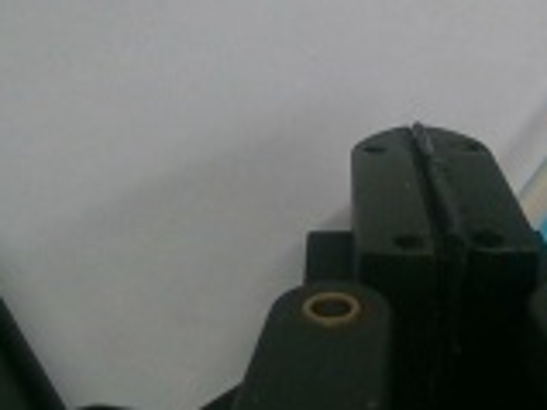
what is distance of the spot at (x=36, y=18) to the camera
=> 4.5 inches
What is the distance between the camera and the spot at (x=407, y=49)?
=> 4.9 inches
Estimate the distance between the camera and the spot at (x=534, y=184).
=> 4.8 inches
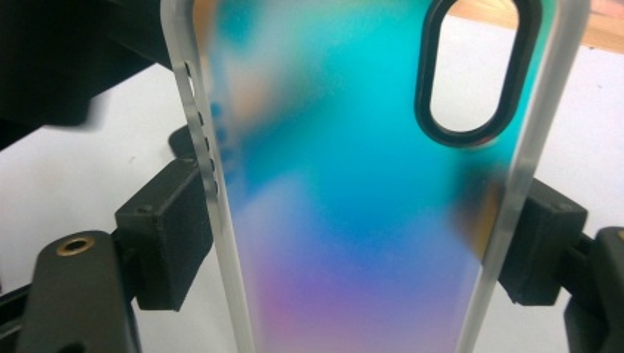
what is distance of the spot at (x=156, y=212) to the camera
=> 2.7 inches
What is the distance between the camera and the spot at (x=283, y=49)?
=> 2.5 inches
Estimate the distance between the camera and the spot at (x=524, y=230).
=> 3.1 inches
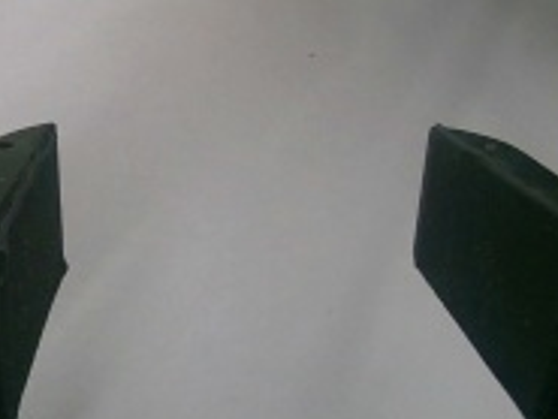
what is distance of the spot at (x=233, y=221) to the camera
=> 7.7 inches
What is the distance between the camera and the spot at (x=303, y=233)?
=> 8.1 inches
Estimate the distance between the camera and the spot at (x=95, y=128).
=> 7.4 inches
